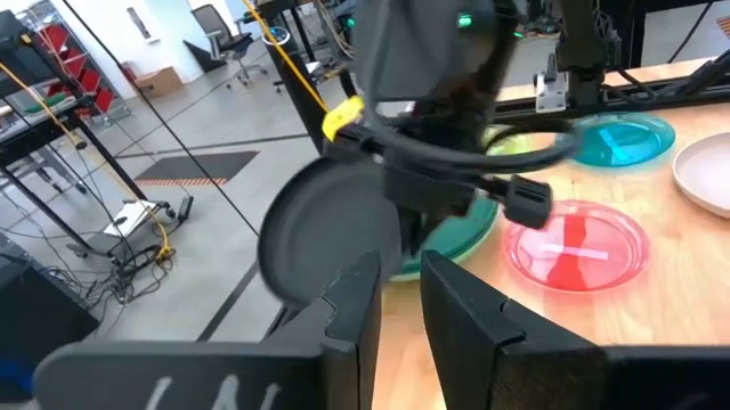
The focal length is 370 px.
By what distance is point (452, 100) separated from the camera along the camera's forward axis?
262 millimetres

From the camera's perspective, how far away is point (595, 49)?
58.1cm

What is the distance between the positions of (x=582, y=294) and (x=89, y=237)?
11.237 feet

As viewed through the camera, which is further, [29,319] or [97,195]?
[97,195]

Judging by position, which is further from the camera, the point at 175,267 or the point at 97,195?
the point at 97,195

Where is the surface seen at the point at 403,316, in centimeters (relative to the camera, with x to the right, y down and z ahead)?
(4.4, 13.5, 46.5)

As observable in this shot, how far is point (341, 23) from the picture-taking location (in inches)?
197.63

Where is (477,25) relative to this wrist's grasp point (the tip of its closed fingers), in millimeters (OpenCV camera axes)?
(53, -125, 103)

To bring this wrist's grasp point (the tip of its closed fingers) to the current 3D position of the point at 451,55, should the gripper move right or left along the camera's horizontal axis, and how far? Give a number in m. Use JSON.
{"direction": "right", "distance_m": 0.033}

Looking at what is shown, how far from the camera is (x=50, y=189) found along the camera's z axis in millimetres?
3810

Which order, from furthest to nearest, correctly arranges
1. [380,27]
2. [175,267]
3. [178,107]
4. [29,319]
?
1. [178,107]
2. [175,267]
3. [29,319]
4. [380,27]

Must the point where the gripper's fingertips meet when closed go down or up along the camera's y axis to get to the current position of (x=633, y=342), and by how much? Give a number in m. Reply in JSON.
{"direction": "down", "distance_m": 0.111}

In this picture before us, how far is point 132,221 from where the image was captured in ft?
9.181

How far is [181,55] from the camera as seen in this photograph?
596.4cm

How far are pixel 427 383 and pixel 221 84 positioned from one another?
6.425 metres

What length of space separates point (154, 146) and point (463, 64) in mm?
5275

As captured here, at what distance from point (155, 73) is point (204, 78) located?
2.507 feet

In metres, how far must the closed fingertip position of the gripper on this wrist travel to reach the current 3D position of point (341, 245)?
0.311

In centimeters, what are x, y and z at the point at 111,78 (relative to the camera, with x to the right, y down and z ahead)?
(-393.6, -201.1, 560.0)

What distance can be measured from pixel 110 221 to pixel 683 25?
4709 millimetres

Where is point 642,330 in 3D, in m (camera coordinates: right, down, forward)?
(0.272, 0.121, 0.361)

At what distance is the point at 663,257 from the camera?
41.4 cm

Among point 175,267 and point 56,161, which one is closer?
point 175,267

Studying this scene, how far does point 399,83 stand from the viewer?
0.202m

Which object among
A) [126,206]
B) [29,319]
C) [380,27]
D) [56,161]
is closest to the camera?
[380,27]

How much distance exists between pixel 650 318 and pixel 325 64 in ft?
16.529

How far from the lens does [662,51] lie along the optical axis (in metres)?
2.510
